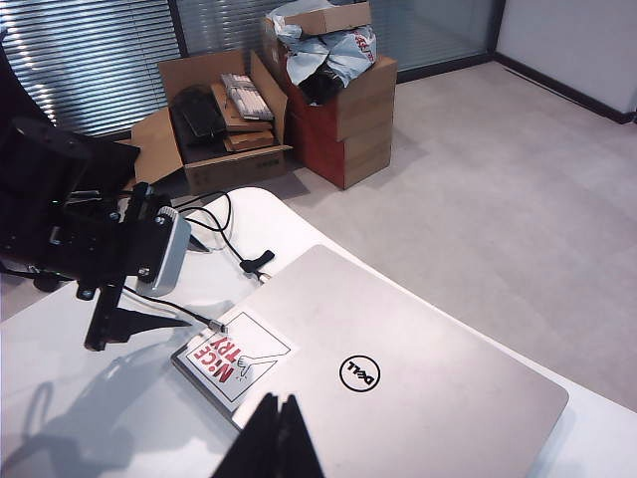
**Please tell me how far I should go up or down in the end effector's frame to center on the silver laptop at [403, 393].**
Move the gripper 266 mm down.

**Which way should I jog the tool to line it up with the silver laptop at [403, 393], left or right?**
I'm going with right.

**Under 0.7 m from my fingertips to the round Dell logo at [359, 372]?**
yes

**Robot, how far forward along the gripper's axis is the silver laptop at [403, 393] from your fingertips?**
226 mm in the pointing direction.

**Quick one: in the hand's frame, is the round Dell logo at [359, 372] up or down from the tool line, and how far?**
The gripper should go 264 mm down.

